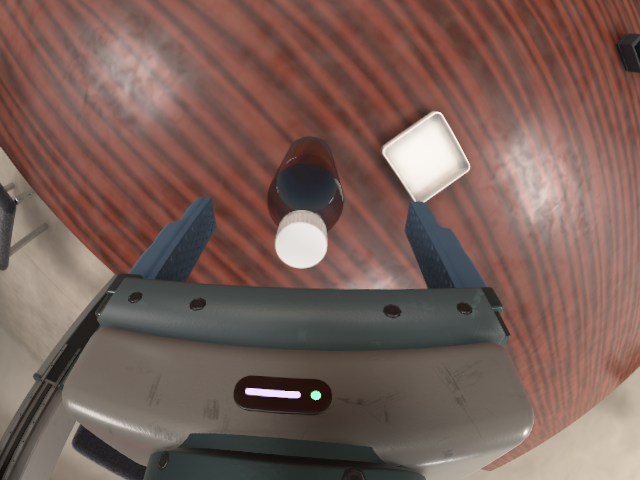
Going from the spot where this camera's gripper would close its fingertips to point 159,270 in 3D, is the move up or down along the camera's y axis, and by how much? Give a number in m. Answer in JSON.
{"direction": "down", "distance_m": 0.027}

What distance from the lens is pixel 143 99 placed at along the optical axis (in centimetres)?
36.2

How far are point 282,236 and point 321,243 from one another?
0.077 ft

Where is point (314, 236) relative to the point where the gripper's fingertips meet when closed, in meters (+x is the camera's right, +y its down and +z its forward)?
(0.003, 0.013, 0.010)

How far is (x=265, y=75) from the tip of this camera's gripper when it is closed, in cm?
29.8

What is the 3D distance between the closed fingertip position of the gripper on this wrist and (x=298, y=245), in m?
0.023

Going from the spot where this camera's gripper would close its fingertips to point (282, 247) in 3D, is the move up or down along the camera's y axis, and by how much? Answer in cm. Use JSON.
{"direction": "down", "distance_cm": 1.9}

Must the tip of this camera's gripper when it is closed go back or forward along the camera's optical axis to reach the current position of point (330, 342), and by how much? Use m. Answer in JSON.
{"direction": "back", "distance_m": 0.100}

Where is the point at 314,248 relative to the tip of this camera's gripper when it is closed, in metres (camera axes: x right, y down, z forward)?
(0.003, 0.020, 0.013)

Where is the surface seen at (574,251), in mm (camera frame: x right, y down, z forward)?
(589, 27, 500)

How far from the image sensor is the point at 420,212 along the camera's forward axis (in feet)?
0.478

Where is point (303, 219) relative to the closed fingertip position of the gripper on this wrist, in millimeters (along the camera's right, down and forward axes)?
(-4, 3, 11)

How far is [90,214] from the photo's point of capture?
1.462 feet

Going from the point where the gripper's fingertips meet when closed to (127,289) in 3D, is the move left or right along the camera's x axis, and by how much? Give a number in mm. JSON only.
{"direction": "left", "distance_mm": 52}

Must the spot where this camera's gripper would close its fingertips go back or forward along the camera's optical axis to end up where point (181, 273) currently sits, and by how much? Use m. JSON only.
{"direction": "back", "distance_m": 0.042}

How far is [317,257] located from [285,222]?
2.9cm

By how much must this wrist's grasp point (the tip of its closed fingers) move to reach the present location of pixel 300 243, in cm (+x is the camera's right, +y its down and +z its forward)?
(-0.6, 1.7, 1.2)

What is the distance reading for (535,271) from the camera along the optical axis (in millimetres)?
520

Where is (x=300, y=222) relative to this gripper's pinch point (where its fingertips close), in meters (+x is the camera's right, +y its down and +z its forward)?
(-0.005, 0.005, 0.006)

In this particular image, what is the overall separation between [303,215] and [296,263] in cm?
3.0
